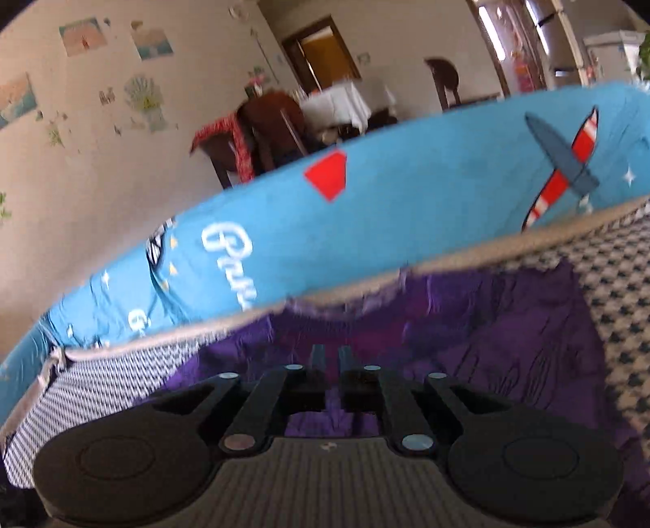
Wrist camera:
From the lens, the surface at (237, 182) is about 177.4 centimetres away.
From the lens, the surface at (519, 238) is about 30.0 centimetres away.
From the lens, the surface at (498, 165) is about 29.2 centimetres away.
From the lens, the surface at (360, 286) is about 36.1 centimetres away.
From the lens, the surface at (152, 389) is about 38.2 centimetres away.
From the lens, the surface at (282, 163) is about 148.2 centimetres away.
